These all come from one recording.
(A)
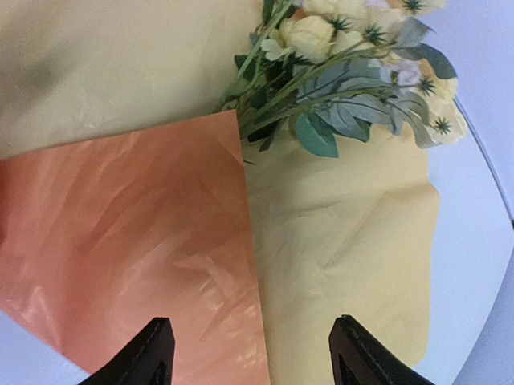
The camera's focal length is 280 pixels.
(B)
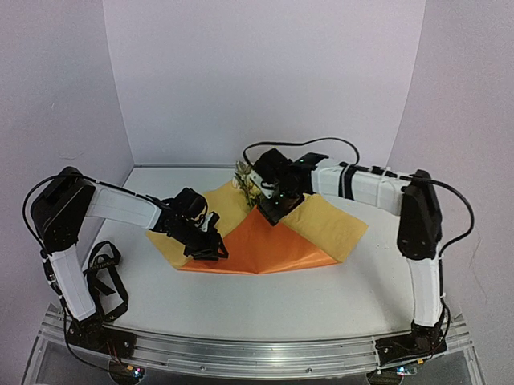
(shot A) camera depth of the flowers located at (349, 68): 18.3 centimeters
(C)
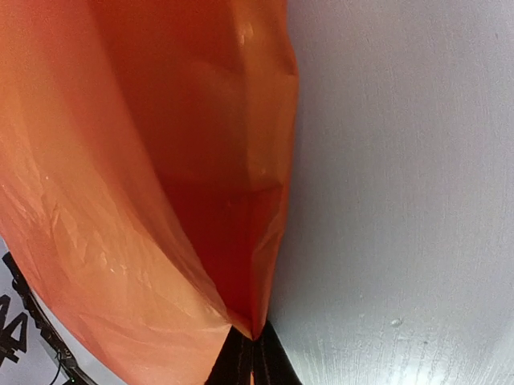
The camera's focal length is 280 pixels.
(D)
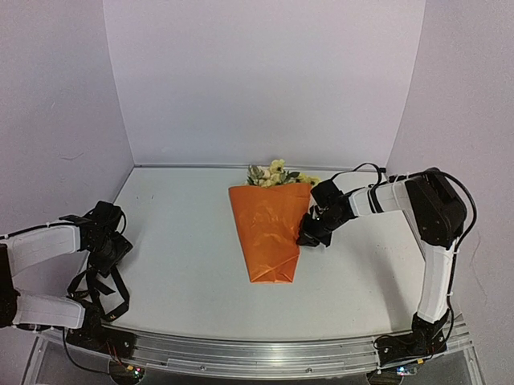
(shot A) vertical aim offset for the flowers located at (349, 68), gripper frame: up by 8.9 centimeters
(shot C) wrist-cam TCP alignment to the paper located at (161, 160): left by 3.3 centimeters, up by 5.7 centimeters
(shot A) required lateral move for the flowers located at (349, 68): right
